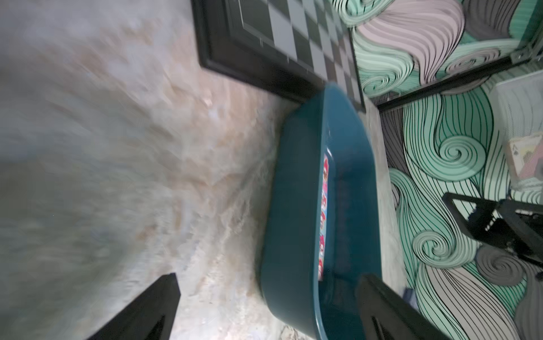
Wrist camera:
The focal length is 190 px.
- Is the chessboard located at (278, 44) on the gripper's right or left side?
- Right, I think.
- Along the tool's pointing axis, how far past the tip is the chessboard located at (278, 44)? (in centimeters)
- That'd be 15.5 centimeters.
